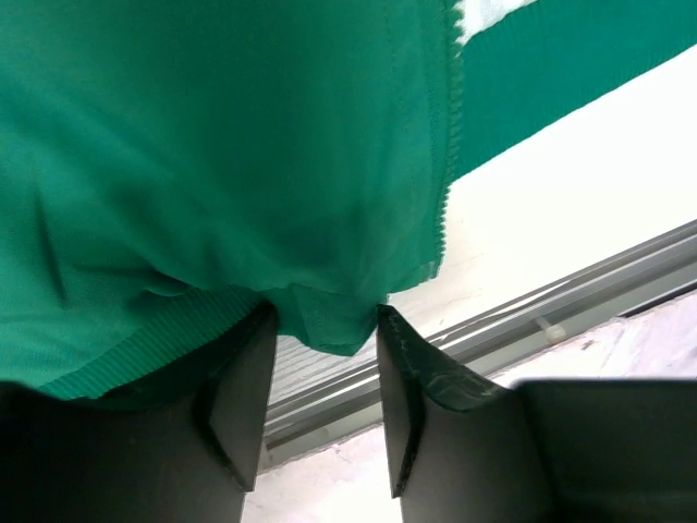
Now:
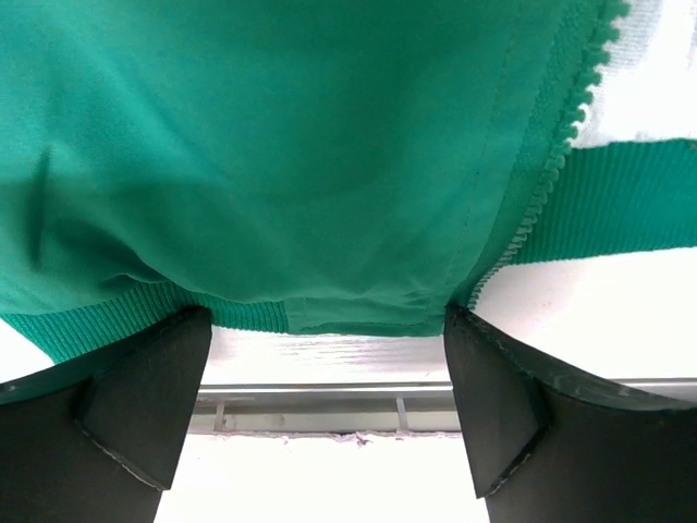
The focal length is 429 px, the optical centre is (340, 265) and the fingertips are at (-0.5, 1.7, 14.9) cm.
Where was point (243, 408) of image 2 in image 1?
[283, 438]
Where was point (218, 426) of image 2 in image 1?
[266, 464]
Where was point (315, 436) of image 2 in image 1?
[364, 431]
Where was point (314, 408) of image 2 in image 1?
[351, 408]
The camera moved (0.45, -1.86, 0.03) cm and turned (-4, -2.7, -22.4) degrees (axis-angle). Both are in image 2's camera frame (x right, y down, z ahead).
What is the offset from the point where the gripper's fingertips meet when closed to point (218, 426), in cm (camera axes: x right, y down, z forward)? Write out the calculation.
Match in image 1: (266, 464)
Lens distortion: small
With the camera's turn undone = (266, 464) rotated by (4, 2.7, 22.4) degrees = (226, 390)
Disparity in y = 390 - 426 = -36 px
Pixels from centre = 390 - 265 = 125 px
Depth = (focal length * move down - pixels from centre * move ahead) / disparity = (429 * (-1.86) - 125 * 0.03) / (-36) = (-797.94 - 3.75) / (-36) = -801.69 / (-36) = 22.3 cm
Right of the camera = (x - centre x) * depth / focal length = (218 - 340) * 22.3 / 429 = -6.3 cm
Down from the camera = (y - centre y) * depth / focal length = (426 - 265) * 22.3 / 429 = 8.4 cm
Offset = (right, down, depth) - fingertips = (-6.3, 8.4, 22.3) - (-0.5, 1.7, 14.9) = (-5.8, 6.7, 7.4) cm
Between the fingers? no
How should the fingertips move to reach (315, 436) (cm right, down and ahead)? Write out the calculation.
Match in image 1: (364, 431)
Lens distortion: small
With the camera's turn undone = (364, 431) rotated by (4, 2.7, 22.4) degrees = (325, 399)
Disparity in y = 399 - 436 = -37 px
Pixels from centre = 399 - 265 = 134 px
Depth = (focal length * move down - pixels from centre * move ahead) / disparity = (429 * (-1.86) - 134 * 0.03) / (-37) = (-797.94 - 4.02) / (-37) = -801.96 / (-37) = 21.7 cm
Right of the camera = (x - centre x) * depth / focal length = (315 - 340) * 21.7 / 429 = -1.3 cm
Down from the camera = (y - centre y) * depth / focal length = (436 - 265) * 21.7 / 429 = 8.6 cm
Offset = (right, down, depth) - fingertips = (-1.3, 8.6, 21.7) - (-0.5, 1.7, 14.9) = (-0.8, 6.9, 6.8) cm
Between the fingers? no
